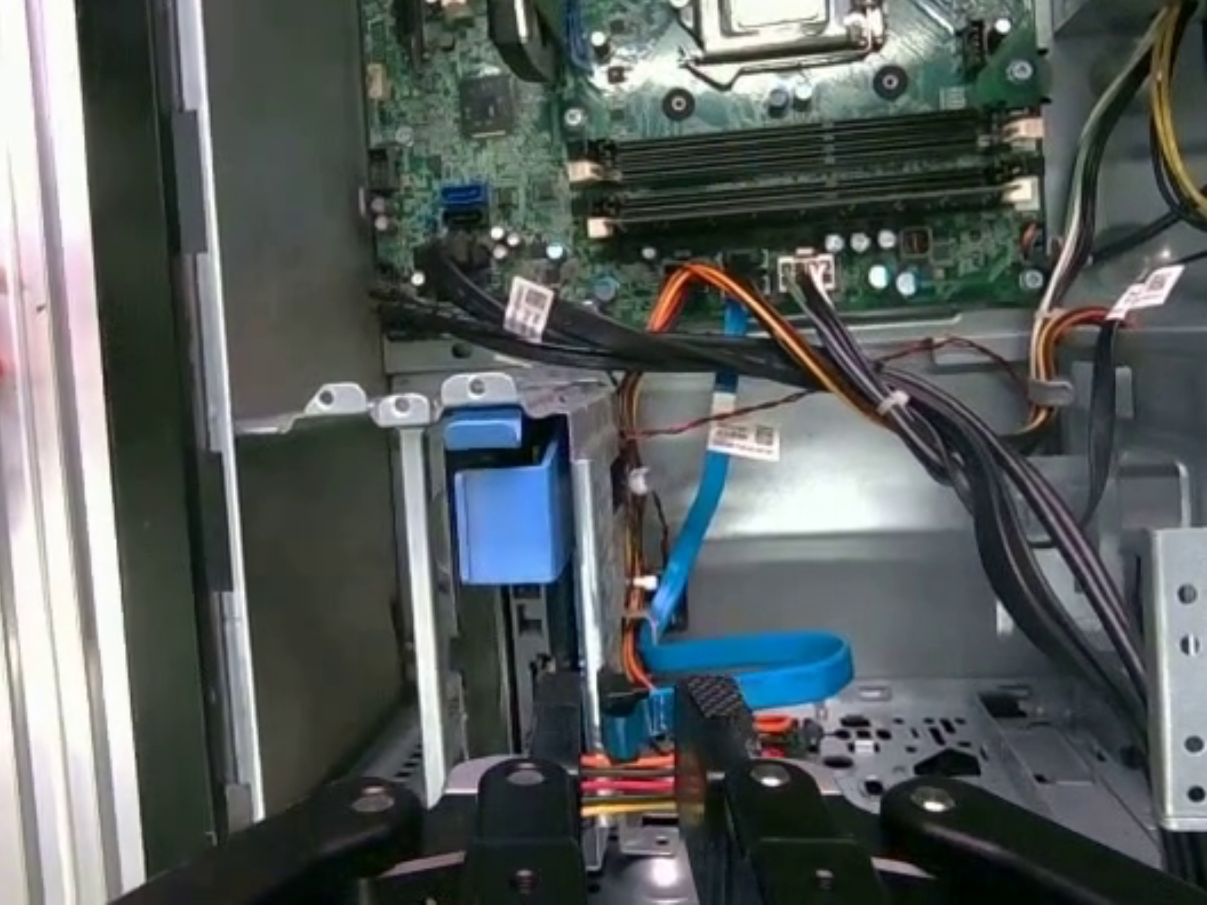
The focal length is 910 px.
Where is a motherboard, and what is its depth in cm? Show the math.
Position in the image: (673, 35)
Opposite edges: (366, 65), (1045, 65)
Size in pixels = 1045 − 366 = 679 px
Real size ≈ 24.7 cm
Distance = focal length × real size / size in pixels = 910 × 24.7 / 679 = 33.1 cm
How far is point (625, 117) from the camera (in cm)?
33.7
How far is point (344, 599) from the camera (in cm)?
30.6
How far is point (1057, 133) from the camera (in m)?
0.319
